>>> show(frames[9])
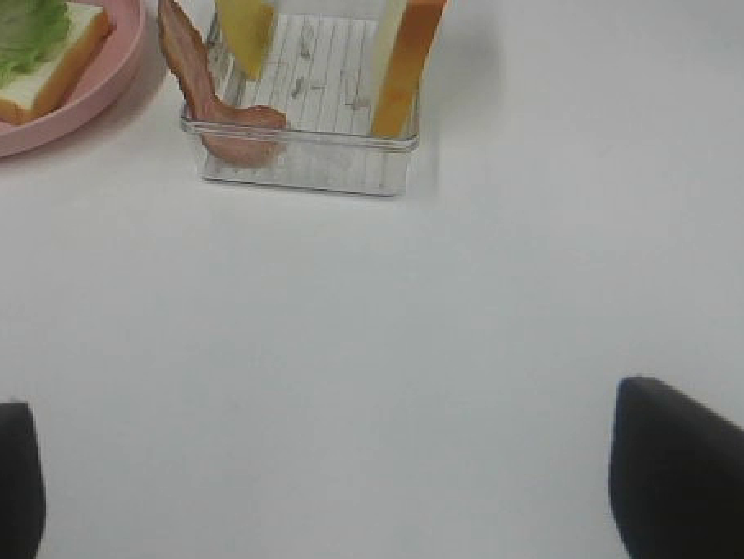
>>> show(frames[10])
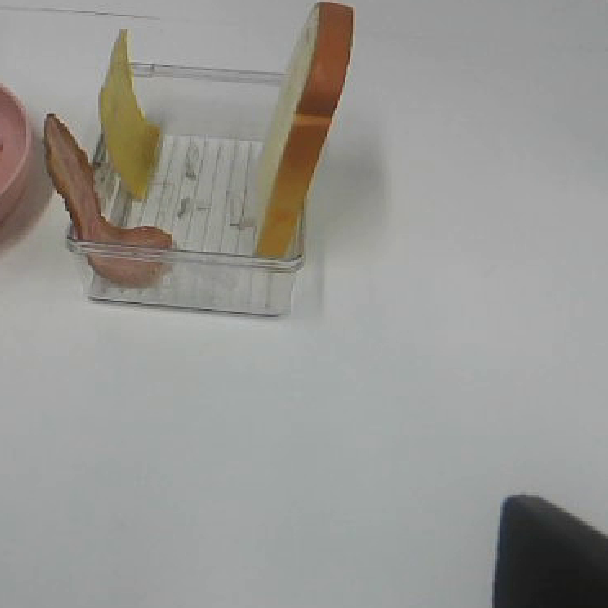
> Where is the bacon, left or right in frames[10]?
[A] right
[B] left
[B] left
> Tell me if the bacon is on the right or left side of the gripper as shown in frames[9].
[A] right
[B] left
[B] left
